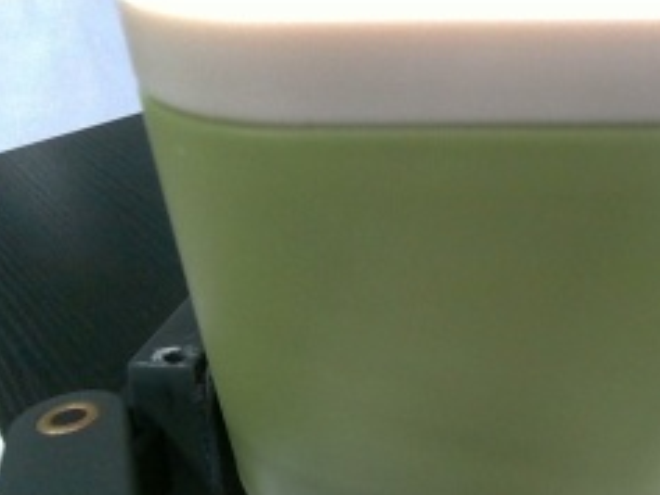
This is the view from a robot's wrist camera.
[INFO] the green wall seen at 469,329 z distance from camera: 5.0 cm
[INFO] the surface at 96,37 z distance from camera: 181.1 cm
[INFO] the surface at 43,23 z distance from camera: 173.3 cm
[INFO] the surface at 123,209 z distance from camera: 27.9 cm
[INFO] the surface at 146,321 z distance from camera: 21.3 cm
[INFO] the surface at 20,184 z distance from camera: 31.0 cm
